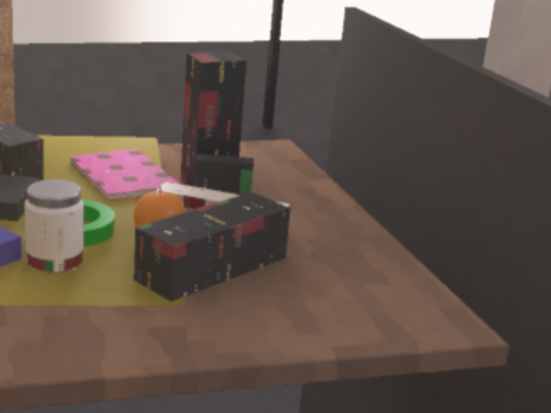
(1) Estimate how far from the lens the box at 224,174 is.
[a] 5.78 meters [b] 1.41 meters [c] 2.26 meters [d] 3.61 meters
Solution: [b] 1.41 meters
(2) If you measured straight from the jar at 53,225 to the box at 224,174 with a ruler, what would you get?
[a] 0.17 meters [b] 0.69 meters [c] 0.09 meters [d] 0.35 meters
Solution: [d] 0.35 meters
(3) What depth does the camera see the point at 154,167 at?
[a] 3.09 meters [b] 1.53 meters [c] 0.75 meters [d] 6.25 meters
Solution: [b] 1.53 meters
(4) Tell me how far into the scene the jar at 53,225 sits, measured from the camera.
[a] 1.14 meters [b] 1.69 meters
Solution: [a] 1.14 meters
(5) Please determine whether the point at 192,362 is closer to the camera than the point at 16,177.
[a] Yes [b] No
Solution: [a] Yes
